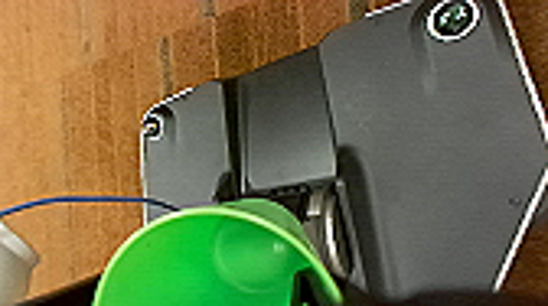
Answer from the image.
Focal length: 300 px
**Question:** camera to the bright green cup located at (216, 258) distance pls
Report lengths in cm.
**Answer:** The camera is 17.3 cm from the bright green cup located at (216, 258).

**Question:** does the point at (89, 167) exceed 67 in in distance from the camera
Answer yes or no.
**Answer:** No.

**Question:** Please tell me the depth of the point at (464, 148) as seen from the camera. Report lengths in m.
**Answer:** The camera is 0.358 m from the point at (464, 148).

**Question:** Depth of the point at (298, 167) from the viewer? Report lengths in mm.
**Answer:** That's 479 mm.

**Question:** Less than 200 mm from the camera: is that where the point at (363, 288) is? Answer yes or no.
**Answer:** No.

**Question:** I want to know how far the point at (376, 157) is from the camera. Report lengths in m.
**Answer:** I'd estimate 0.394 m.

